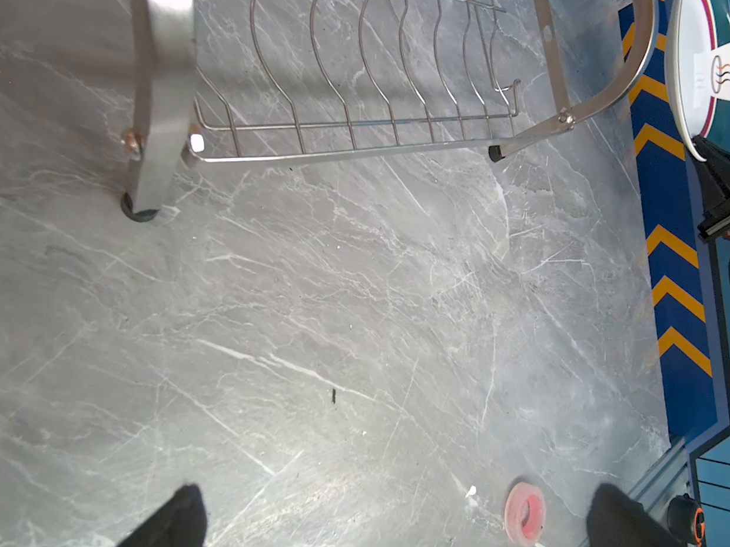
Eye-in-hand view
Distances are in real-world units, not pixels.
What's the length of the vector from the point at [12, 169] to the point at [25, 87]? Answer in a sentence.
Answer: I get 3.6 cm.
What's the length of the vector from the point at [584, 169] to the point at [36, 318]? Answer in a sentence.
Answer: I get 55.1 cm.
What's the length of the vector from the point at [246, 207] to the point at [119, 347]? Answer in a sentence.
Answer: I get 9.5 cm.
